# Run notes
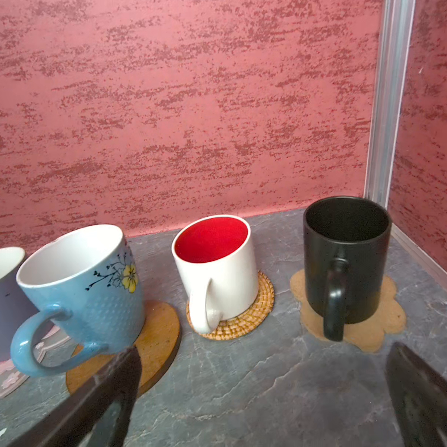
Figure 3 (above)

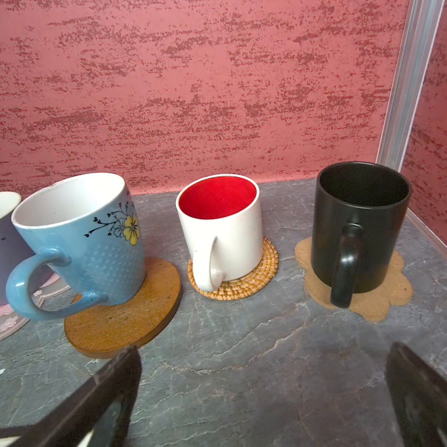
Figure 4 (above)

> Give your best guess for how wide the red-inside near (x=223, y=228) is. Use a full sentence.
To fit around the red-inside near (x=223, y=228), the fingers should spread 0.076m.
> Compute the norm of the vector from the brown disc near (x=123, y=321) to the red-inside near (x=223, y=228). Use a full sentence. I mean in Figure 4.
The Euclidean distance from the brown disc near (x=123, y=321) to the red-inside near (x=223, y=228) measures 0.128m.
